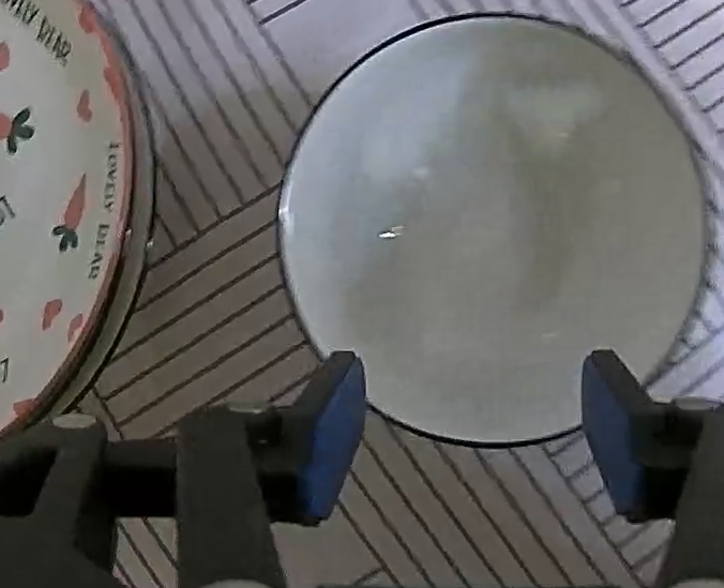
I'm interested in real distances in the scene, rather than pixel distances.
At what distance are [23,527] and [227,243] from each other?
0.206m

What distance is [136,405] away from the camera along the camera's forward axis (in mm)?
265

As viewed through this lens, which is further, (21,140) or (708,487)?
(21,140)

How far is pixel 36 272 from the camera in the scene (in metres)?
0.261

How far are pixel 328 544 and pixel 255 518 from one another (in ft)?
0.602

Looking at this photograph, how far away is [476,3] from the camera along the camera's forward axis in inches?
11.22

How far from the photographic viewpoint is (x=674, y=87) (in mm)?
272

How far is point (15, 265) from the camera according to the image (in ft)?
0.861

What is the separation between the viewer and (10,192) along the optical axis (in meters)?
0.266

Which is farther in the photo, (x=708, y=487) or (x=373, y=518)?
(x=373, y=518)

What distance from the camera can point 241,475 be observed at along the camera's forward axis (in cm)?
8.5

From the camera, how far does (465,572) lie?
25.0cm

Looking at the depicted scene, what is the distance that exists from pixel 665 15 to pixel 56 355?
0.828 feet

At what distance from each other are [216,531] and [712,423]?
5.9 cm

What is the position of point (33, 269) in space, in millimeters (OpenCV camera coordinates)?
(-116, -6, 262)

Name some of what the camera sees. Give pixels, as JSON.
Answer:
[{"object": "grey plate", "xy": [494, 234]}]

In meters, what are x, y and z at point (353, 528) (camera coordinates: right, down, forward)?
(-0.004, 0.077, 0.251)
